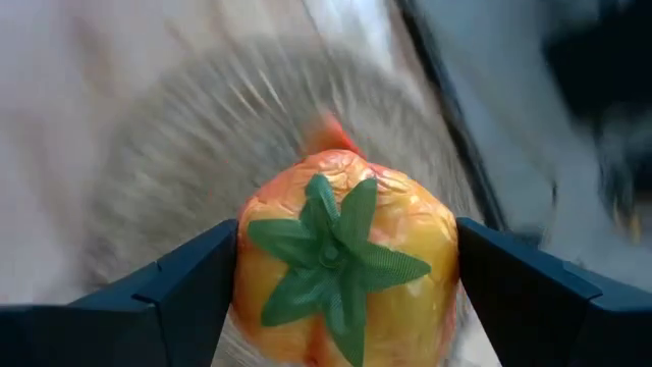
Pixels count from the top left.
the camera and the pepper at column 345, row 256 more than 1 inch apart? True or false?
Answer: True.
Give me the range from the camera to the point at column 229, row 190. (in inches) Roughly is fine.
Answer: 11 inches.
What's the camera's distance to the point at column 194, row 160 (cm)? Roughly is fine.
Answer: 26 centimetres.
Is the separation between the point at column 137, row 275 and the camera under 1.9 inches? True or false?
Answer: False.
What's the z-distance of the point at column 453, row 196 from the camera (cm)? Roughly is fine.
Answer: 38 centimetres.
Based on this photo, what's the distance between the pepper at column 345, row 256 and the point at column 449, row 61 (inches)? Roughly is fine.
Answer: 16 inches.
